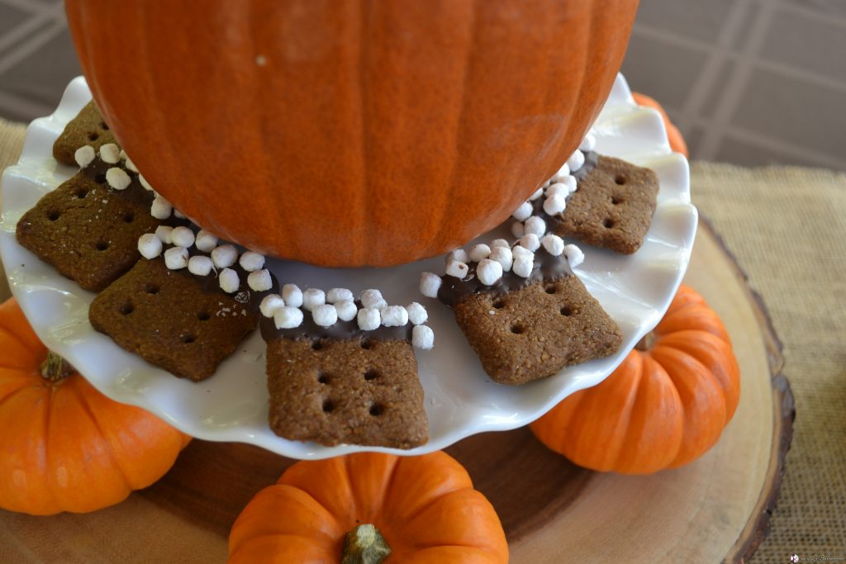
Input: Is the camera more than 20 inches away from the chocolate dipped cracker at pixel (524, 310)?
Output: no
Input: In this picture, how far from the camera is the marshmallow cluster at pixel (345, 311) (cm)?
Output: 41.6
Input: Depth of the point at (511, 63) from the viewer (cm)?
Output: 37.0
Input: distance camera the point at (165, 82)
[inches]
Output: 14.5
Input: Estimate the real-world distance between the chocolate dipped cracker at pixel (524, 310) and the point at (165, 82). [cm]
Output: 14.4
